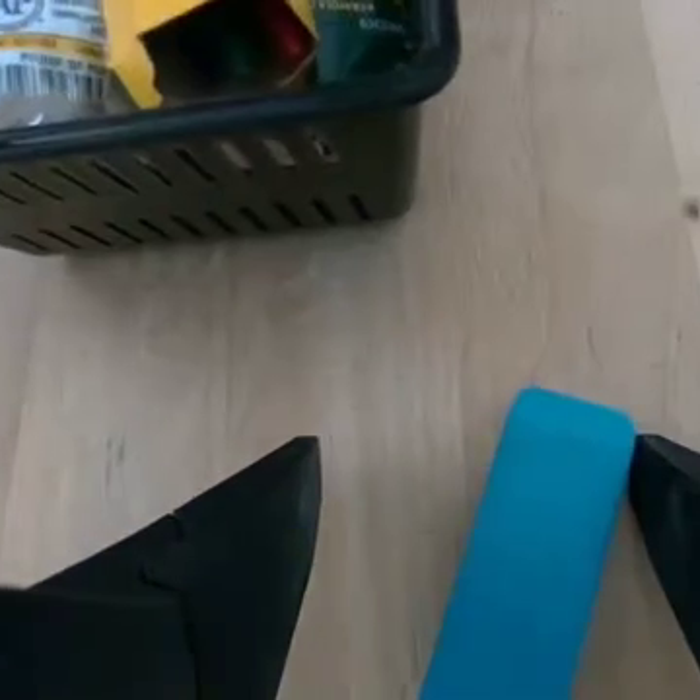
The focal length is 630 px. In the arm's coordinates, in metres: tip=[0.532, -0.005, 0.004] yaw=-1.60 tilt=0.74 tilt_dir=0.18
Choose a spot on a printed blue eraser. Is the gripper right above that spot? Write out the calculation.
Printed blue eraser: at (518, 615)
Spot straight below the gripper: (475, 459)
Offset right in the image: about 0.007 m
Offset up in the image: about -0.025 m
Image right, in the arm's axes = (cos(yaw), sin(yaw)) = (cos(-1.60), sin(-1.60)) = (-0.029, -1.000)
Image up, in the arm's axes = (-sin(yaw), cos(yaw)) = (1.000, -0.029)
Move = offset right * image right + offset up * image up = 0.007 * (-0.029, -1.000) + (-0.025) * (1.000, -0.029) = (-0.025, -0.006) m
Target = tip + move = (0.532, -0.005) + (-0.025, -0.006) = (0.507, -0.011) m
Distance to move = sqrt((-0.025)^2 + (-0.006)^2) = 0.026 m
Lined up (within 0.02 m)? 0.026 >= 0.02, so no
